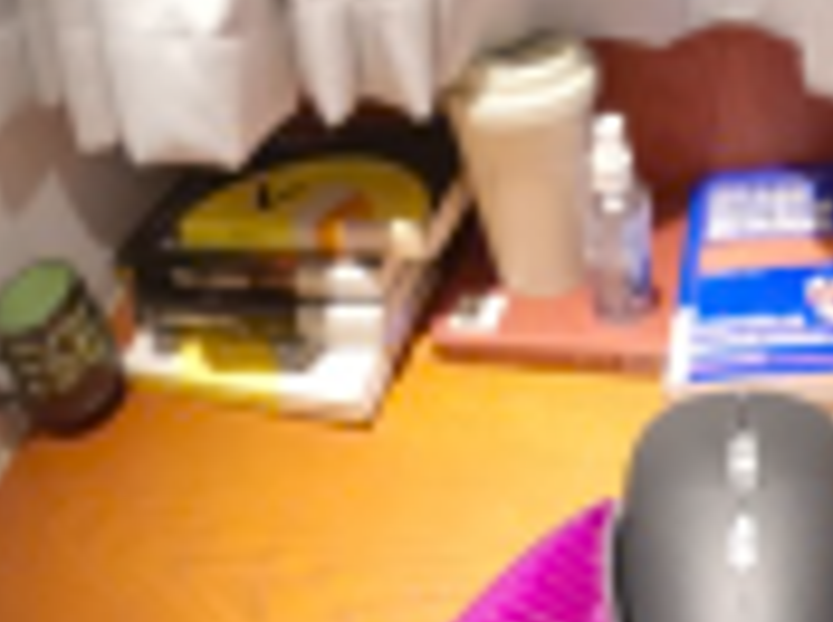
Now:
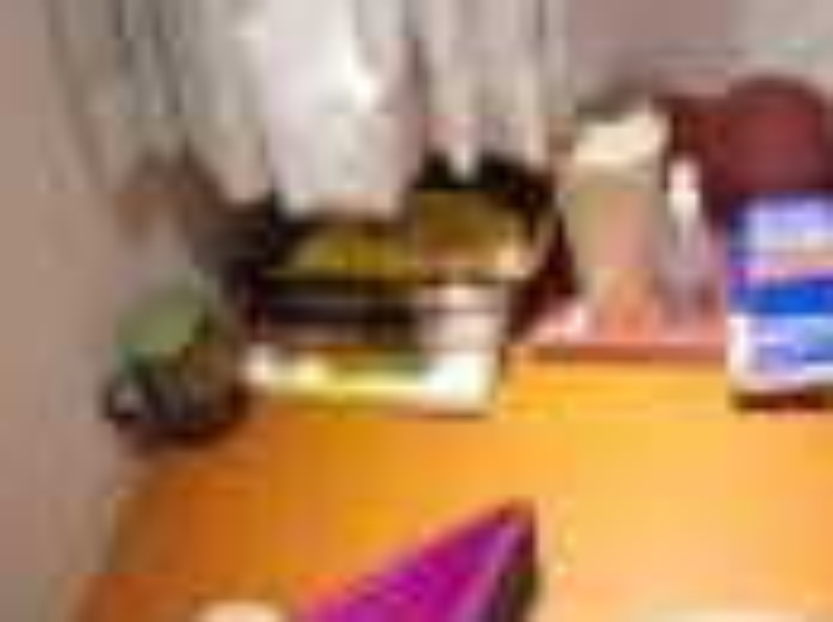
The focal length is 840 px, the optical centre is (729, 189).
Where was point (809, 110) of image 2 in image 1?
[779, 65]
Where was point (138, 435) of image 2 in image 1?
[10, 419]
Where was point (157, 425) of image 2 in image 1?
[28, 410]
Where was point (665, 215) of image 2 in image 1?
[590, 182]
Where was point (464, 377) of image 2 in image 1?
[348, 375]
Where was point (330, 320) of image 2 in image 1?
[210, 301]
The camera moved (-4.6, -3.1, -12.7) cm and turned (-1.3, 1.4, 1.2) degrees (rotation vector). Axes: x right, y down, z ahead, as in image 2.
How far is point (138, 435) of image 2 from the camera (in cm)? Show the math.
Same point in image 1: (10, 419)
Lens distortion: too large to triangulate
Depth ≈ 53.2 cm
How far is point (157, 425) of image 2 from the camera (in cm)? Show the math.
Same point in image 1: (28, 410)
Lens distortion: too large to triangulate
Depth ≈ 53.8 cm
